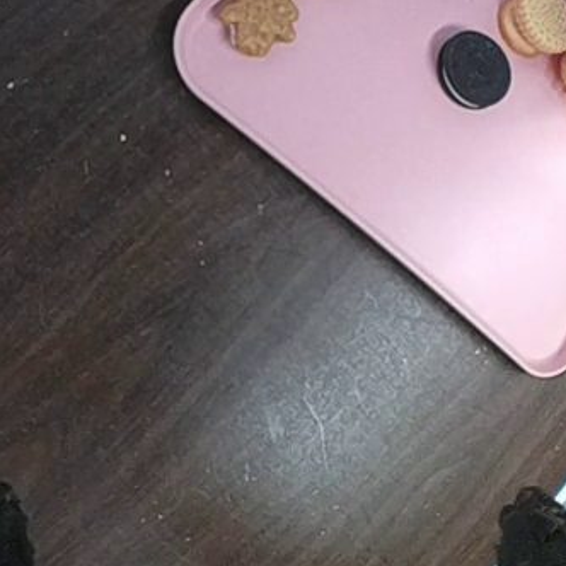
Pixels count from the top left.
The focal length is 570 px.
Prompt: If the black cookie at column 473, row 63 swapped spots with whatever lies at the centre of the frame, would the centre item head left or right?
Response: right

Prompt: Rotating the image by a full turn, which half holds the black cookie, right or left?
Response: right

